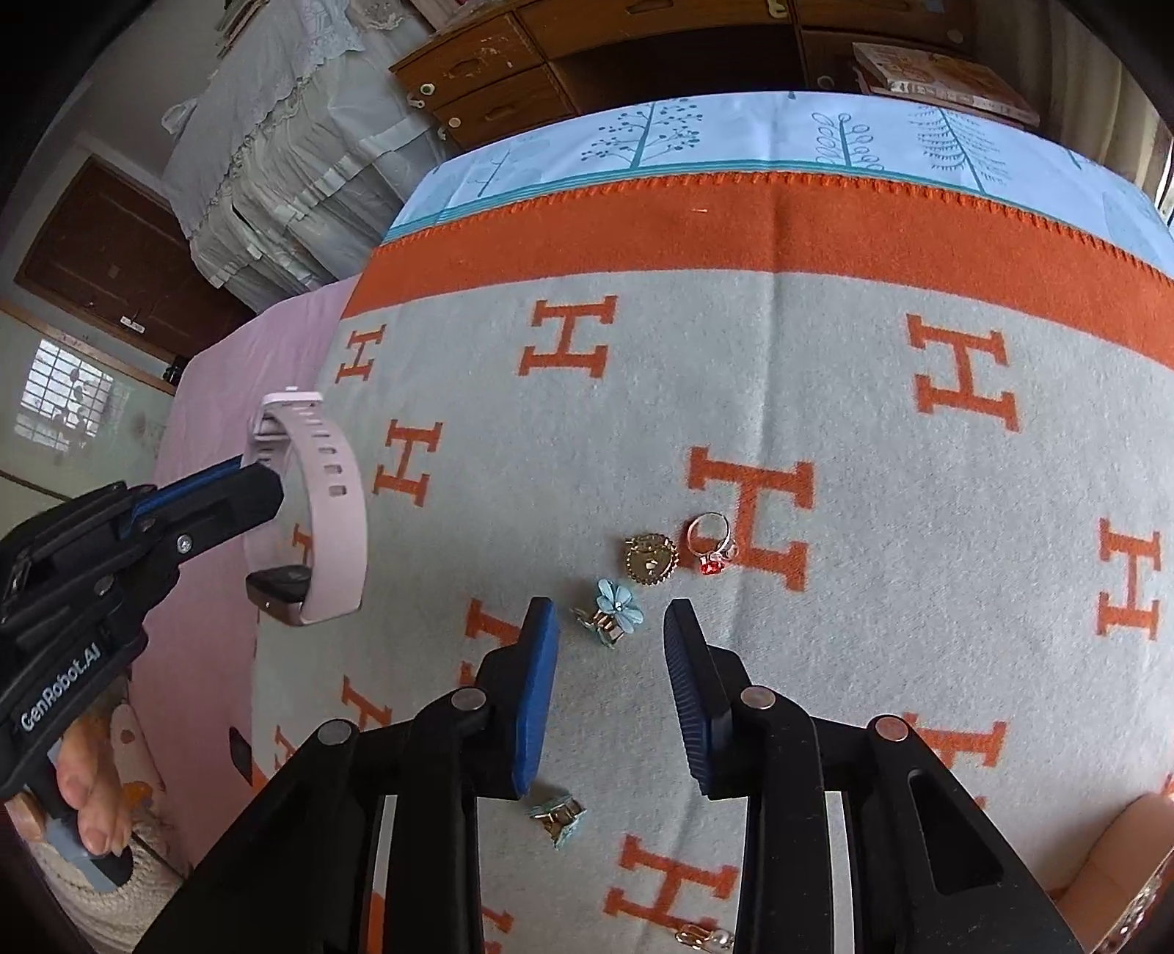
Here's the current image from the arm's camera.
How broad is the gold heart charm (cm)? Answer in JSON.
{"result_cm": 2.0}
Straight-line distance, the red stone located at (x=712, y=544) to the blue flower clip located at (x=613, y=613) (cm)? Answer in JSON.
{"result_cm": 4.2}
